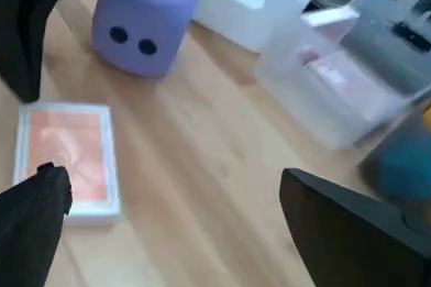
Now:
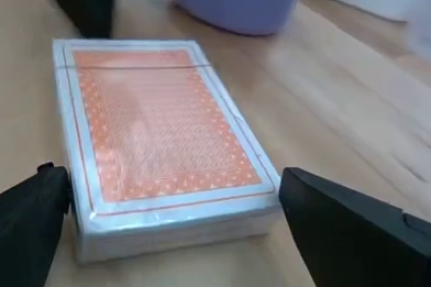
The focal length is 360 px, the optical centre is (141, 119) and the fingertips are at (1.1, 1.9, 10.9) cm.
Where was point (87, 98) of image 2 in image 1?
[31, 145]
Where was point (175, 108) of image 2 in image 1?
[79, 154]
